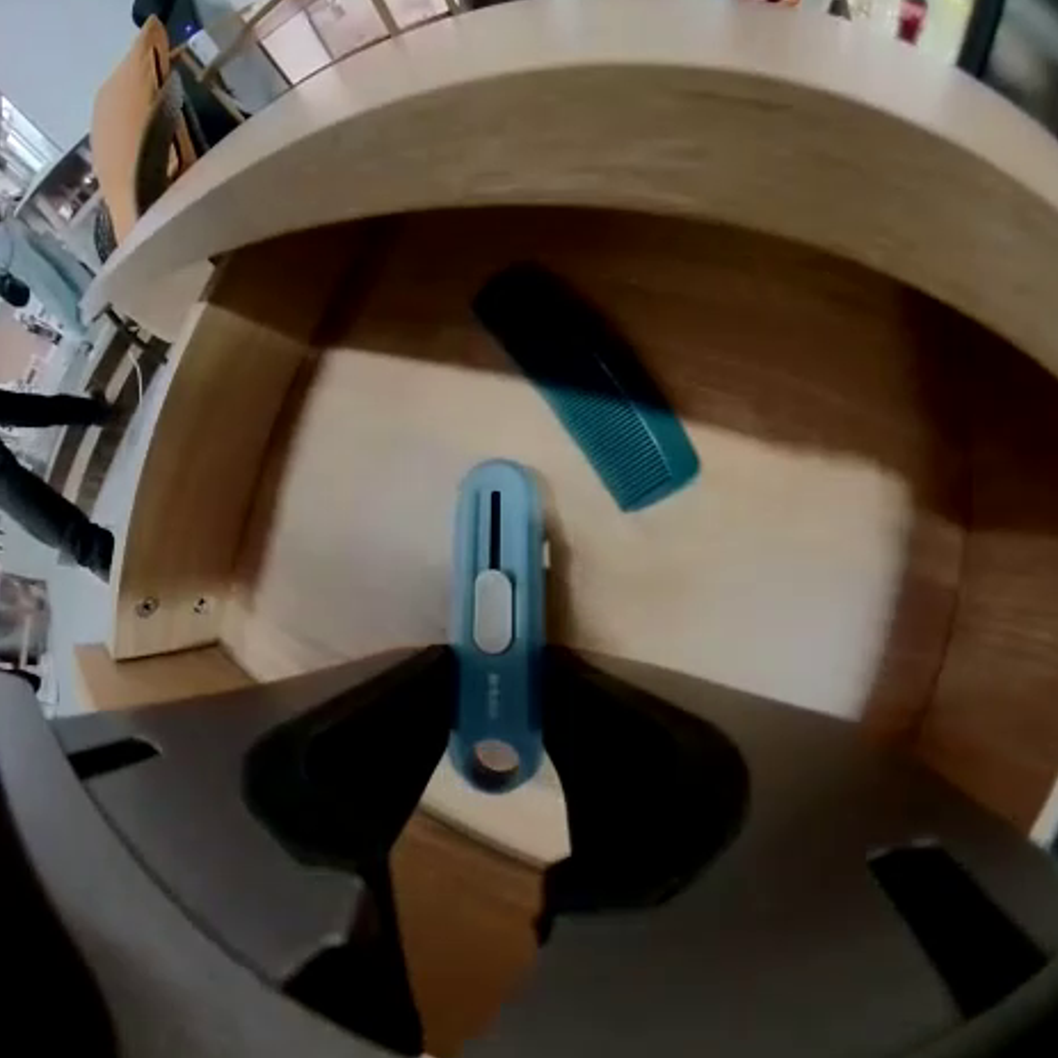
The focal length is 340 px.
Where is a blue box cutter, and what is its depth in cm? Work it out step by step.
Pixel: (497, 583)
Edges: (450, 625), (542, 626)
Span in the image = √((542 − 450)² + (626 − 625)²) = 92 px
True span ≈ 2.9 cm
Depth = focal length × true span / span in the image = 340 × 2.9 / 92 = 10.7 cm
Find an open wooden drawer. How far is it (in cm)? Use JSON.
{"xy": [798, 567], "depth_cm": 9.6}
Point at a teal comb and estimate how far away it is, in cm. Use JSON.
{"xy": [590, 394], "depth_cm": 11.5}
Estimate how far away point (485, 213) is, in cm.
14.9
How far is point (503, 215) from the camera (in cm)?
14.6
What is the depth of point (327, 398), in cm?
16.6
